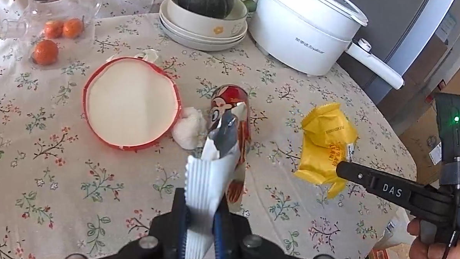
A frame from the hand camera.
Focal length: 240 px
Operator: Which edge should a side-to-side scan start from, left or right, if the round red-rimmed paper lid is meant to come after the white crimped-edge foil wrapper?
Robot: right
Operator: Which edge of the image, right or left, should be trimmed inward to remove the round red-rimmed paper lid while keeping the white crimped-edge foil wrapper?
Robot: left
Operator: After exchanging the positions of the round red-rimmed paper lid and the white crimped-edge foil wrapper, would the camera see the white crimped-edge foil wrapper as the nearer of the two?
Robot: no
